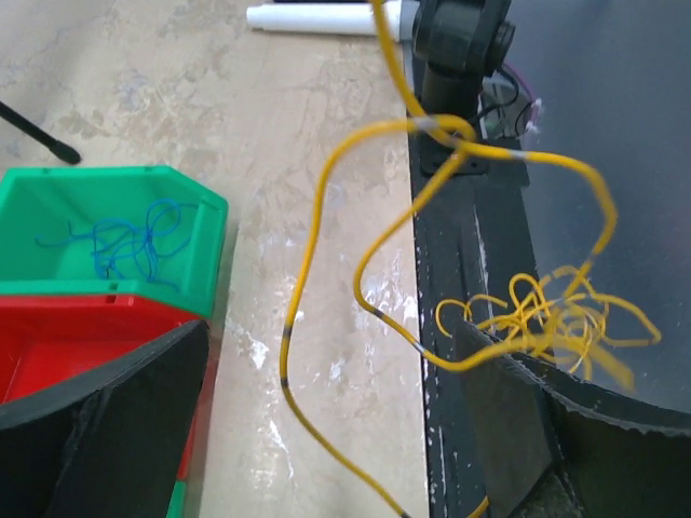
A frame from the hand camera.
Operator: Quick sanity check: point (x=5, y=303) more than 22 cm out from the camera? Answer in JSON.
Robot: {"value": true}
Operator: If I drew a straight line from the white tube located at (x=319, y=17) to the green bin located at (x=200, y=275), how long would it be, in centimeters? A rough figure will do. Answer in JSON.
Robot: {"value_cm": 39}
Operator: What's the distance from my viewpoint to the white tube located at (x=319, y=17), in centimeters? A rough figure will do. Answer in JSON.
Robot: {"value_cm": 54}
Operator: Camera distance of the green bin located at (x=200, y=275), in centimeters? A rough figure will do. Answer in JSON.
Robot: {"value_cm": 35}
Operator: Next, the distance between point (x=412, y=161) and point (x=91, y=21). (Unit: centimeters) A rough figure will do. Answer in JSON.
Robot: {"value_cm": 51}
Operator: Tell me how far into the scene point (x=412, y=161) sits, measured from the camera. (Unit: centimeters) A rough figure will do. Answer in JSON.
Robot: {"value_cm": 46}
